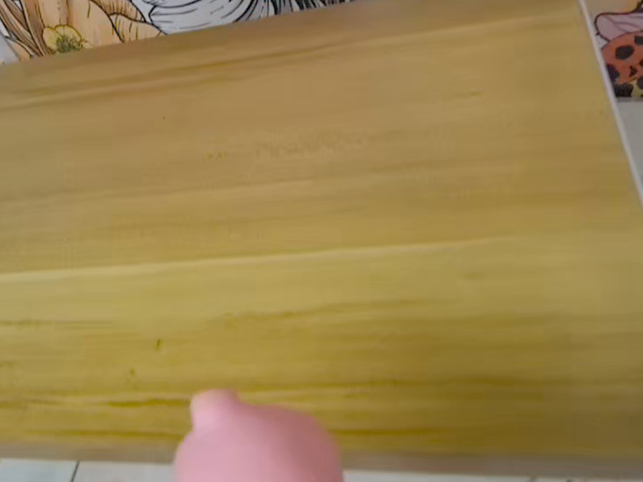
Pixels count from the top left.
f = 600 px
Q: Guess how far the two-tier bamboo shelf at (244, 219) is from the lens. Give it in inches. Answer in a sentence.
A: From the look of it, the two-tier bamboo shelf at (244, 219) is 8.2 in from the camera.
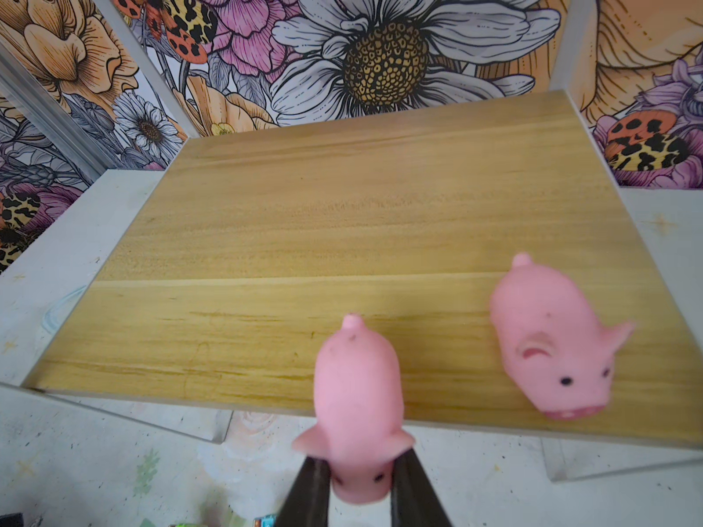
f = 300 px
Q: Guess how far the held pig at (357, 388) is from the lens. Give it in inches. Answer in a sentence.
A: From the look of it, the held pig at (357, 388) is 3.3 in from the camera.
